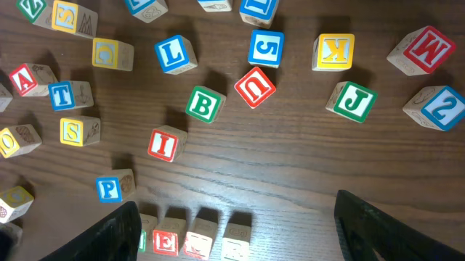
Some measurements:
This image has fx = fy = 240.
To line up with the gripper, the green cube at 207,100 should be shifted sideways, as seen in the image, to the right.
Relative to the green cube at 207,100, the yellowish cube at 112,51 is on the left in the image.
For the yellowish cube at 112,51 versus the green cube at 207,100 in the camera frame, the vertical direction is up.
